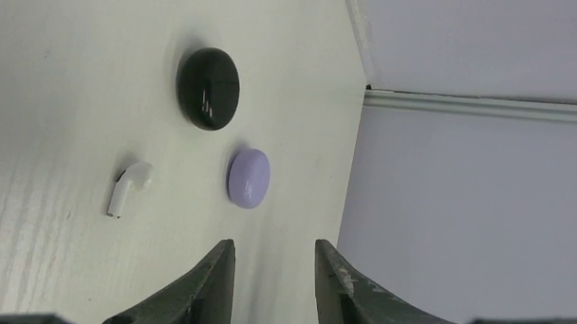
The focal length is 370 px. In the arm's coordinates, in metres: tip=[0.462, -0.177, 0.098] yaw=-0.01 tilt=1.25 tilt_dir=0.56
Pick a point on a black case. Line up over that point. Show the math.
Black case: pixel (209, 88)
Where the gripper would land: (110, 216)
Error right in the image: about 0.066 m
Error up in the image: about 0.056 m
Image right, in the arm's axes = (cos(yaw), sin(yaw)) = (cos(-0.01), sin(-0.01)) = (1.000, -0.010)
Image up, in the arm's axes = (-sin(yaw), cos(yaw)) = (0.010, 1.000)
Move = error right * image right + error up * image up = 0.066 * (1.000, -0.010) + 0.056 * (0.010, 1.000) = (0.067, 0.055) m
Goal = tip + move = (0.462, -0.177) + (0.067, 0.055) = (0.529, -0.122) m
Distance to move = sqrt(0.067^2 + 0.055^2) = 0.087 m
Lined up to begin with (within 0.02 m)? 0.087 >= 0.02, so no
